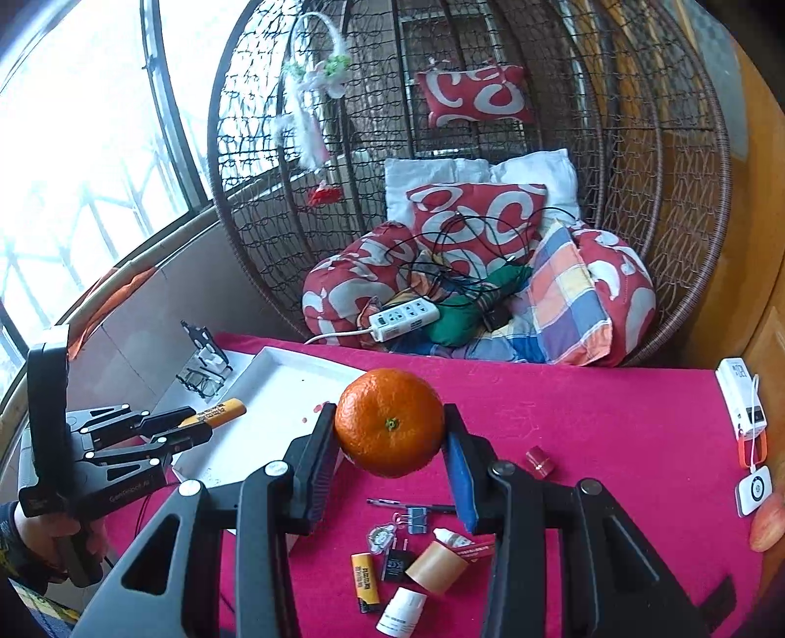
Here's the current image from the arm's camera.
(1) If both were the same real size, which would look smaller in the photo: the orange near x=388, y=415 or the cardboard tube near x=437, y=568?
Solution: the cardboard tube
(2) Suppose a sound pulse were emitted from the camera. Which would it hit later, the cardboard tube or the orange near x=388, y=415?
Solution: the cardboard tube
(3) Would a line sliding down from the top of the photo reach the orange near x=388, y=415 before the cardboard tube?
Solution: yes
